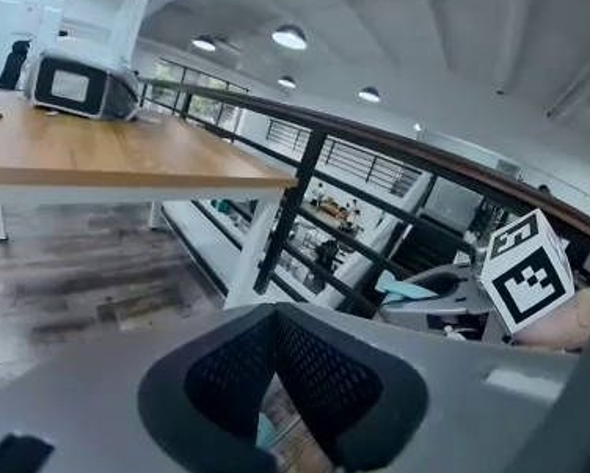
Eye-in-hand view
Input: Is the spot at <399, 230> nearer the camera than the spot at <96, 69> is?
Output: nope
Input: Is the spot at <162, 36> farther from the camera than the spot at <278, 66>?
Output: nope
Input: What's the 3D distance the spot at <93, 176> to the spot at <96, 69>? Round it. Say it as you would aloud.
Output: forty-eight centimetres
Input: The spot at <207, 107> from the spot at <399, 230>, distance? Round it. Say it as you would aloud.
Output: six hundred fifty-five centimetres
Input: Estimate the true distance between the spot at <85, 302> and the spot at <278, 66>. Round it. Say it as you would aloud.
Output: seven hundred thirty-six centimetres
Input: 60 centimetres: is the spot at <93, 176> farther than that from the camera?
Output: nope
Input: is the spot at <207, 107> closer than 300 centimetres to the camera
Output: nope
